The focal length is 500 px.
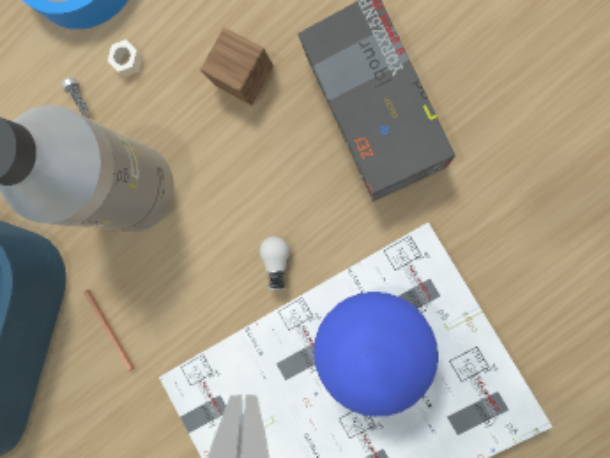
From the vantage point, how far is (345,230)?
0.323m

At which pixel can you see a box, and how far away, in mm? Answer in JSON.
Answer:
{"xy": [375, 98], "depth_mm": 289}

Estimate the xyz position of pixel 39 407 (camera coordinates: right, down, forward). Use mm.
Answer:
(-195, 131, 350)

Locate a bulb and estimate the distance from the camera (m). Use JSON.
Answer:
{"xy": [274, 260], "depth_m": 0.312}

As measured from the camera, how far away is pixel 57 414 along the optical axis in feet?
1.141

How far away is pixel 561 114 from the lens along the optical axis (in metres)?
0.308

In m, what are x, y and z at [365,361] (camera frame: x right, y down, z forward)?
(0.029, 0.064, 0.238)

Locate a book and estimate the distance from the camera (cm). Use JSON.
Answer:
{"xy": [338, 444], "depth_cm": 30.3}

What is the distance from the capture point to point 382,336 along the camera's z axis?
9.45 inches

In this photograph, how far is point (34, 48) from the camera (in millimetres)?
366

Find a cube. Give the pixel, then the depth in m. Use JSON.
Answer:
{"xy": [237, 66], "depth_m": 0.309}

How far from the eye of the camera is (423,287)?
0.300 meters

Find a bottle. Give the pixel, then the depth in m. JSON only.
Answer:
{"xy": [68, 170], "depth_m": 0.241}

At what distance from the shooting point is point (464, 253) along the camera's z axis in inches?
12.26

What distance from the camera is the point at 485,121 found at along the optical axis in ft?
1.031

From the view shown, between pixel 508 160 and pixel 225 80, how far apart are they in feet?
0.590

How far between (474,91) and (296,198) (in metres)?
0.129

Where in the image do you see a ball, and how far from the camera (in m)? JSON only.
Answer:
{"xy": [375, 354], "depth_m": 0.237}
